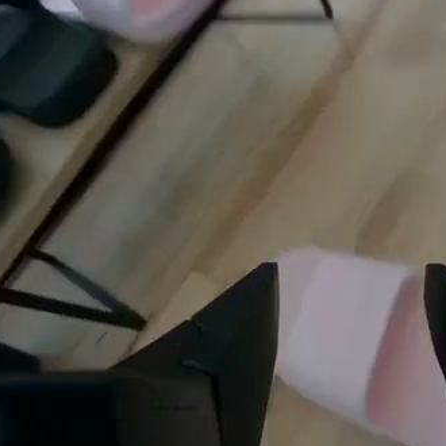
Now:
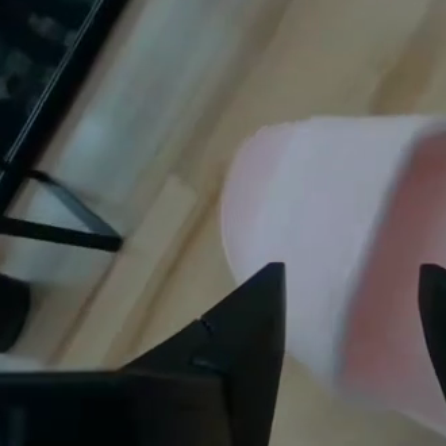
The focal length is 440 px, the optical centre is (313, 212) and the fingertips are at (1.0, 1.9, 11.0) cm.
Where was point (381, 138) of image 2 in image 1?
[381, 278]
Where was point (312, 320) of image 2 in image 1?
[345, 390]
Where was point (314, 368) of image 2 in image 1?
[347, 415]
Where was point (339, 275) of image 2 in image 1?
[361, 365]
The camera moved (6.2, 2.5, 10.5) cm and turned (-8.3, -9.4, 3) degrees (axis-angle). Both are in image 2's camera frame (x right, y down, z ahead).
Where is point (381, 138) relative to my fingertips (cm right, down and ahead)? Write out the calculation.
Match in image 1: (381, 278)
Lens distortion: small
With the camera's turn undone = (381, 278) rotated by (8.3, 9.4, -3) degrees = (458, 209)
Parallax in x = 458 − 381 = 77 px
Pixels from centre = 458 − 313 = 145 px
Depth = (focal length × move right − pixels from centre × move ahead) ÷ parallax = (440 × 6.2 − 145 × 10.5) ÷ 77 = (2728 − 1522.5) ÷ 77 = 1205.5 ÷ 77 = 15.7 cm
Right of the camera = (x − centre x) × depth ÷ focal length = (381 − 313) × 15.7 ÷ 440 = 2.4 cm
Down from the camera = (y − centre y) × depth ÷ focal length = (138 − 212) × 15.7 ÷ 440 = -2.6 cm
Offset = (right, down, depth) − fingertips = (2.4, -2.6, 15.7) − (1.0, 1.9, 11.0) = (1.4, -4.5, 4.7) cm
Between the fingers? no
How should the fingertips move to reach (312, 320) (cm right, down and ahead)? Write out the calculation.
Match in image 1: (345, 390)
Lens distortion: small
With the camera's turn undone = (345, 390) rotated by (8.3, 9.4, -3) degrees = (424, 319)
Parallax in x = 424 − 312 = 112 px
Pixels from centre = 424 − 313 = 111 px
Depth = (focal length × move right − pixels from centre × move ahead) ÷ parallax = (440 × 6.2 − 111 × 10.5) ÷ 112 = (2728 − 1165.5) ÷ 112 = 1562.5 ÷ 112 = 14.0 cm
Right of the camera = (x − centre x) × depth ÷ focal length = (312 − 313) × 14.0 ÷ 440 = 0.0 cm
Down from the camera = (y − centre y) × depth ÷ focal length = (320 − 212) × 14.0 ÷ 440 = 3.4 cm
Offset = (right, down, depth) − fingertips = (0.0, 3.4, 14.0) − (1.0, 1.9, 11.0) = (-1.0, 1.5, 3.0) cm
Between the fingers? no
